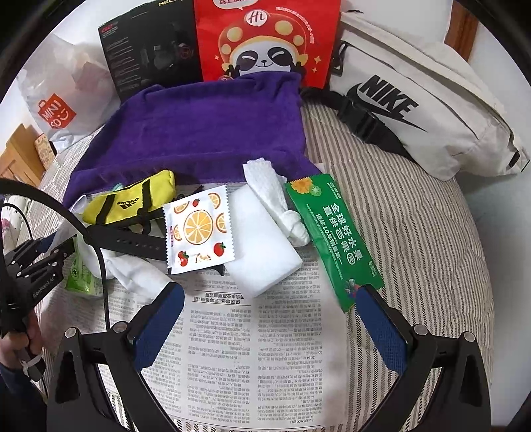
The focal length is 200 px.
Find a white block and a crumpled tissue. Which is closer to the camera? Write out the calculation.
White block: pixel (262, 243), depth ≈ 15.0 cm
Crumpled tissue: pixel (275, 199), depth ≈ 17.1 cm
Depths: 15.0 < 17.1
Closer to the camera: white block
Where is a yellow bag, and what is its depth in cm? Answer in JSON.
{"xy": [133, 196], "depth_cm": 18.4}
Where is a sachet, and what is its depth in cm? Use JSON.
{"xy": [199, 229], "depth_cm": 15.4}
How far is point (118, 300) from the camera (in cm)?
15.3
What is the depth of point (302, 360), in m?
0.136
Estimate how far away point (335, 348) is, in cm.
14.0
